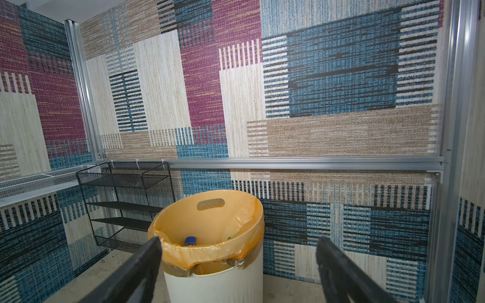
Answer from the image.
the bin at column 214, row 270 up/down offset (gripper frame): down: 25.9 cm
side shift to align with the bin: left: 4.6 cm
camera range to the bin: 33.2 cm
